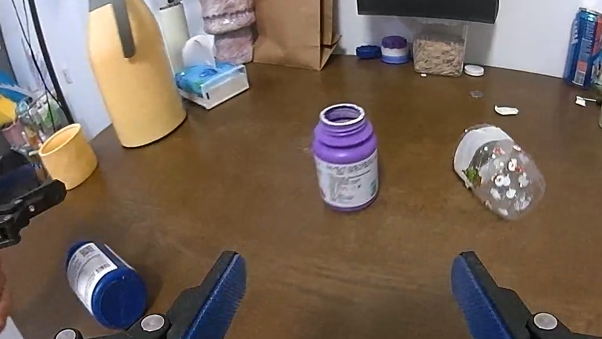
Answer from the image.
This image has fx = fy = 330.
Query: To reach the yellow cup, which way would the purple bottle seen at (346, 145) need to slide across the image, right or left?
Result: left
Query: I need to know whether the purple bottle is too wide for fingers that open to 10 centimeters. Is it? Yes or no?
Result: no
